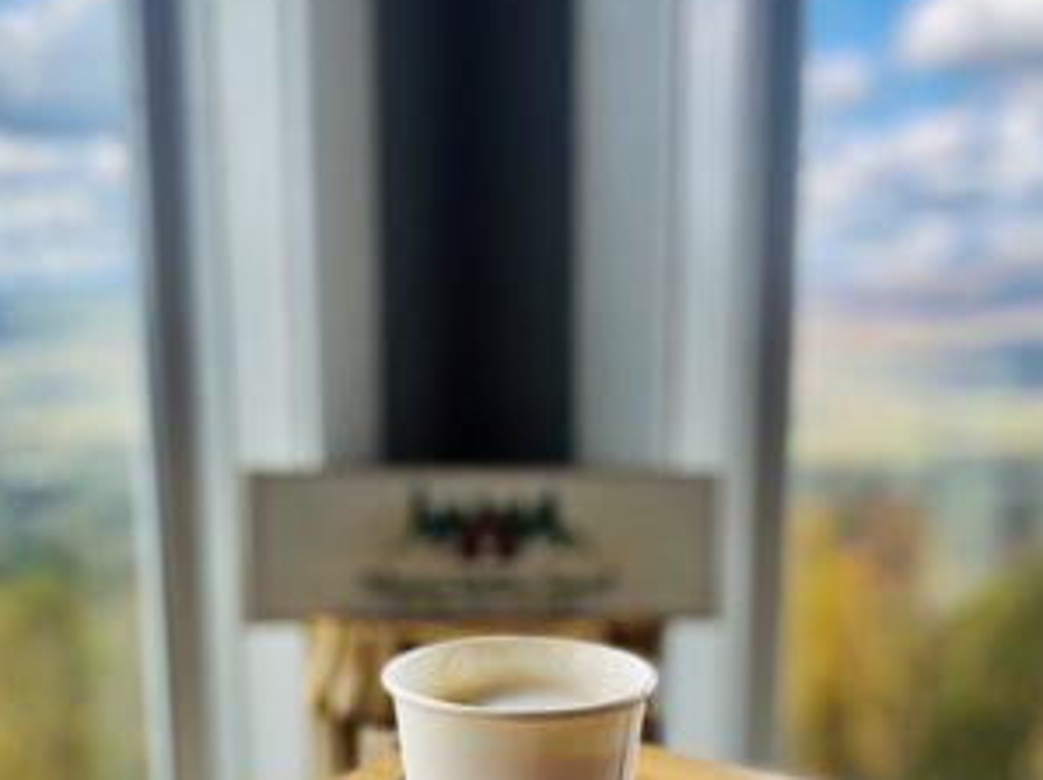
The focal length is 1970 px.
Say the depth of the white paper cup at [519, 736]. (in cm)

60.6 centimeters

